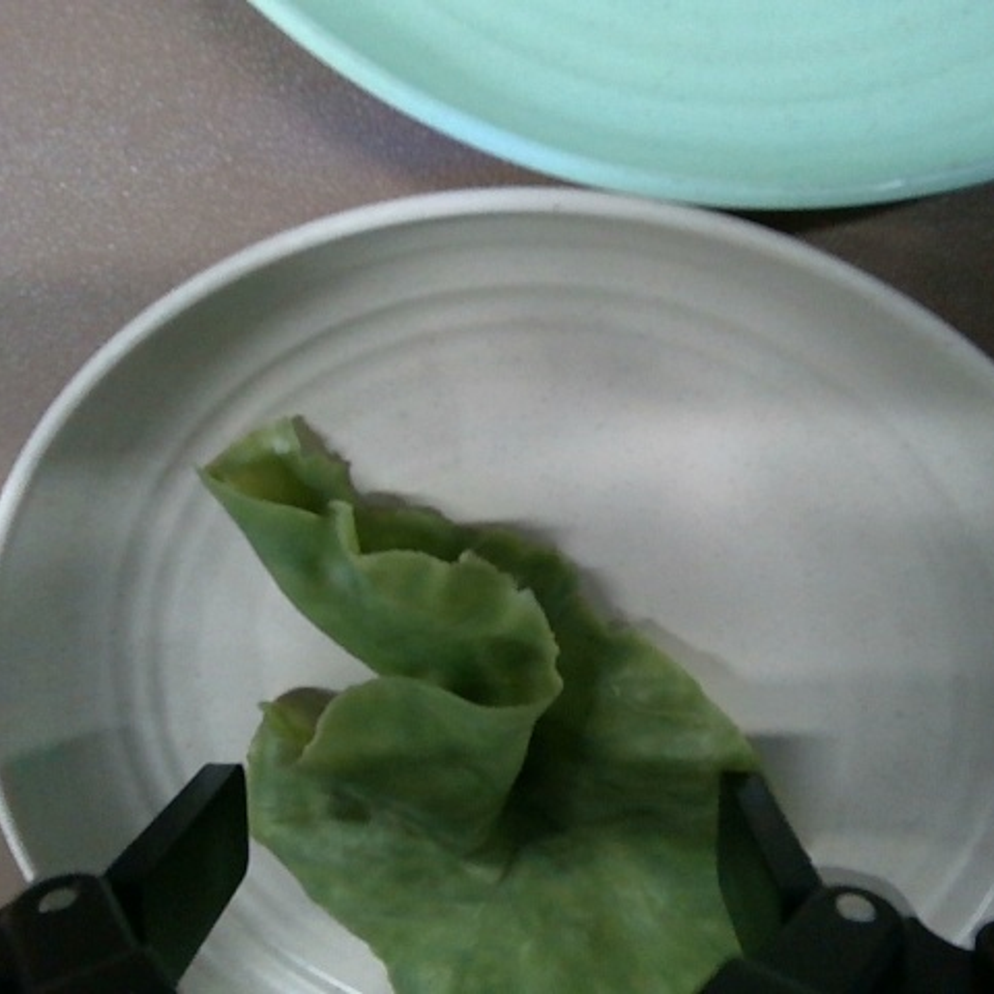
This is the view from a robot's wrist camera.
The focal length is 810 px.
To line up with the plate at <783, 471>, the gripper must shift right.
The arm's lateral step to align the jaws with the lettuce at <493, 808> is 3 millimeters to the right.
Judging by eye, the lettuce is 143 millimeters from the camera.
